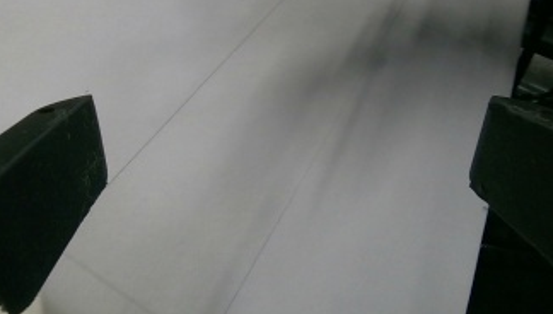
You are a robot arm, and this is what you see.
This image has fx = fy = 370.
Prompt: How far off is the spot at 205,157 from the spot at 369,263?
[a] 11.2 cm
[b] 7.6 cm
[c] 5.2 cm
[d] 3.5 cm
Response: a

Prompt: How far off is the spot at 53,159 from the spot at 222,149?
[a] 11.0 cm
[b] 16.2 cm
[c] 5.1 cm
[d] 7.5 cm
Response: b

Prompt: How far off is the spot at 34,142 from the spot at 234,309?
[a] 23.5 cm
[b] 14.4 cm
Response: b

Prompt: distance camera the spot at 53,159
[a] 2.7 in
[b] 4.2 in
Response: a

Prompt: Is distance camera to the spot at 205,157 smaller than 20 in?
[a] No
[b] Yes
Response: b

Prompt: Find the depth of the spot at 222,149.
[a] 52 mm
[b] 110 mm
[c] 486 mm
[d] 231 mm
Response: d

